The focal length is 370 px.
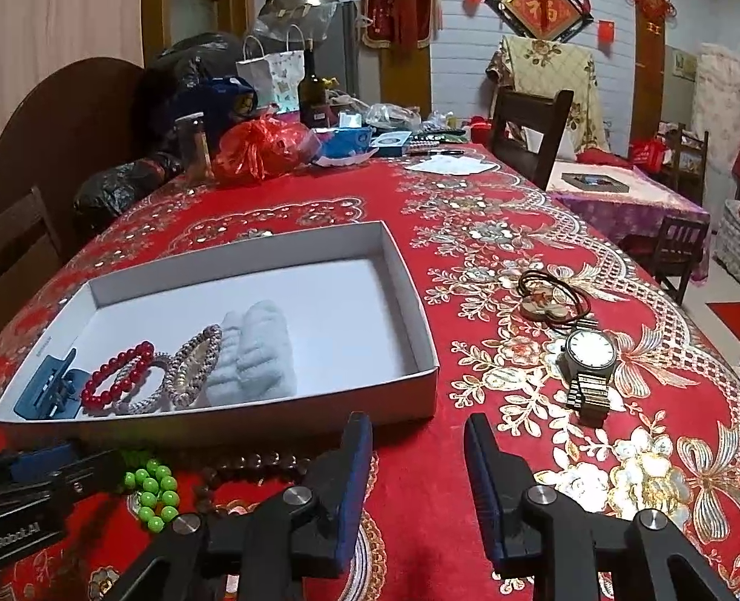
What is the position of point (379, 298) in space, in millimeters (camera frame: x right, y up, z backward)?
(7, 1, -293)

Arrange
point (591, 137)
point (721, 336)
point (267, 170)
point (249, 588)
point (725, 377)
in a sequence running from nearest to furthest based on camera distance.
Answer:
point (249, 588) → point (725, 377) → point (267, 170) → point (721, 336) → point (591, 137)

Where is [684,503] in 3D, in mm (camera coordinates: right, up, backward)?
(152, -98, -113)

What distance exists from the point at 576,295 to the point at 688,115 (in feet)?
12.377

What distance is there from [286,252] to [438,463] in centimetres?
24.7

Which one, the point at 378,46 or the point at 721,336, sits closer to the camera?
the point at 721,336

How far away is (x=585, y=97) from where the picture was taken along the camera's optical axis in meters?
2.255

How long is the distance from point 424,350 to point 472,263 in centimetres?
15.6

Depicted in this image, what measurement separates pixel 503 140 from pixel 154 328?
94.7 centimetres

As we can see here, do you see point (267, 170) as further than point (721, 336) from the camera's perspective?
No

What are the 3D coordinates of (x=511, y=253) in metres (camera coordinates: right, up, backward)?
(0.137, 0.047, -0.345)

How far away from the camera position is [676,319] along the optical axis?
0.766 feet

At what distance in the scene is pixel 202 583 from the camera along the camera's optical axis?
0.053 m

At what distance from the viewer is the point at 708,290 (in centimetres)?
154.7

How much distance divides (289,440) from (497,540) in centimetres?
13.8

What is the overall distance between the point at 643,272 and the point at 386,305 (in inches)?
10.24

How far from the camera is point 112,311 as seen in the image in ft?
1.090

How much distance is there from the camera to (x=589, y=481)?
14.1cm

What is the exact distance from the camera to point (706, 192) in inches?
83.64

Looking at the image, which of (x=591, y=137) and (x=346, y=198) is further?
(x=591, y=137)

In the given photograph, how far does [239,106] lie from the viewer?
846 mm

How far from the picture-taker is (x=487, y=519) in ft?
0.236

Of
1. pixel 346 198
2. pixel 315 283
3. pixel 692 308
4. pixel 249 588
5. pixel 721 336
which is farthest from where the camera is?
pixel 692 308
